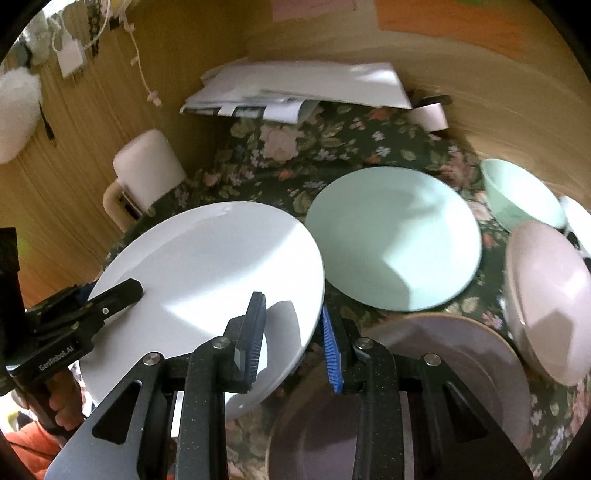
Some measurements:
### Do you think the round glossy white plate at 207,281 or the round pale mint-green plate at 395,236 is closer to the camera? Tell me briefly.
Looks like the round glossy white plate.

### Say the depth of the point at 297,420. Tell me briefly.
I'd estimate 111 mm.

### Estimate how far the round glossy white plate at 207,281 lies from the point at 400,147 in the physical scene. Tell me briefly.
It comes to 240 mm.

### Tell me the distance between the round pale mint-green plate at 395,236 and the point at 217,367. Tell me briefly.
204 mm

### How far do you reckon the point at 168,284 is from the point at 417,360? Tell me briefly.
About 158 mm.

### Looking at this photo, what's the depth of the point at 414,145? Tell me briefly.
216 mm.

